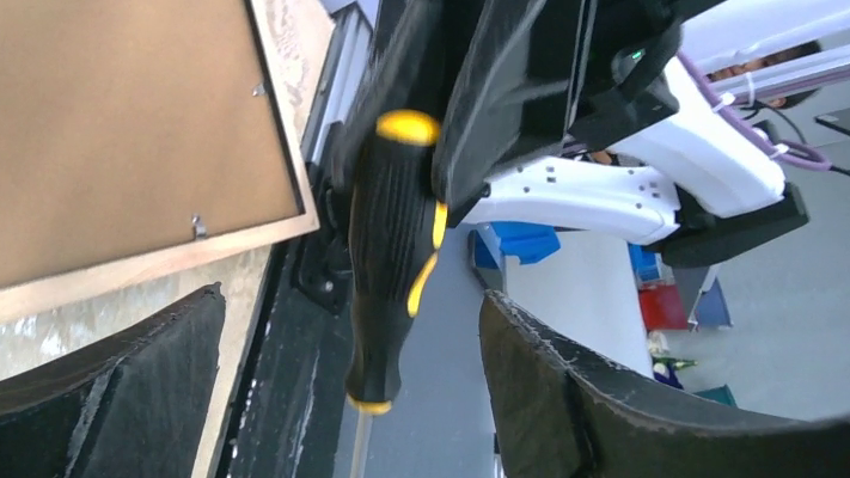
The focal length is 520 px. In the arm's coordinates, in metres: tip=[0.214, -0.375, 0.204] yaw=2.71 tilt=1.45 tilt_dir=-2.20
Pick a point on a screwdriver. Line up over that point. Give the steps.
Screwdriver: pixel (398, 213)
Spot straight below the gripper: (26, 368)
Gap right in the image ≈ -0.003 m
Gap up in the image ≈ 0.022 m
Image right, in the arm's axes = (cos(yaw), sin(yaw)) = (cos(2.71), sin(2.71)) = (-0.908, 0.418)
Image up, in the arm's axes = (-sin(yaw), cos(yaw)) = (-0.418, -0.908)
Move = gap right × image right + gap up × image up = -0.003 × (-0.908, 0.418) + 0.022 × (-0.418, -0.908) = (-0.006, -0.021) m
Goal = tip + move = (0.214, -0.375) + (-0.006, -0.021) = (0.208, -0.396) m
Distance to move = √((-0.006)² + (-0.021)²) = 0.022 m
Lined up before the move (within 0.02 m)? 0.022 ≥ 0.02, so no
